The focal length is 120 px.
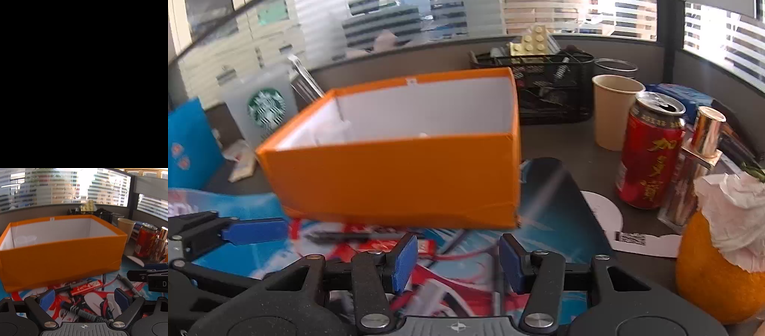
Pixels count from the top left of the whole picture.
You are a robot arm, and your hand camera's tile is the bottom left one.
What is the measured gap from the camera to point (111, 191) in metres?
0.56

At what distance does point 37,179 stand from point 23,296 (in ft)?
1.43

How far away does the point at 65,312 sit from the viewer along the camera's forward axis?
0.19 metres

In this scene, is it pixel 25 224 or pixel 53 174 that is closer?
pixel 25 224

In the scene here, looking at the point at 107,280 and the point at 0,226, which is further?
the point at 0,226

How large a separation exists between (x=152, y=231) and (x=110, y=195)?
351 millimetres

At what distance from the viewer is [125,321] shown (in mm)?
58

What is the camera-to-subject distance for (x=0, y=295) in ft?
0.66

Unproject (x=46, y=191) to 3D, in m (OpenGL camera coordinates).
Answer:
(-0.156, 0.259, -0.433)

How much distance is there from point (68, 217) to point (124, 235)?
0.21 m

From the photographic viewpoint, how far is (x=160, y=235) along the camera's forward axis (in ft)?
1.10

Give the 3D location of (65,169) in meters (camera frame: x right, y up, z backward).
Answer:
(-0.081, 0.364, -0.414)

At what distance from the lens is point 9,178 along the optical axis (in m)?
0.33

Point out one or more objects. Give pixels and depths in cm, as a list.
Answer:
- red packet (86, 287): 23.6 cm
- black pen (84, 313): 18.1 cm
- orange box (59, 253): 21.1 cm

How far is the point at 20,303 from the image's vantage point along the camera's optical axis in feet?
0.26

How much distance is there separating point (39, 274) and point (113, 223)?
48.1cm

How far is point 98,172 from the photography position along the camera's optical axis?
484mm

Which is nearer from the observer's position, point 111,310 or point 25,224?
point 111,310
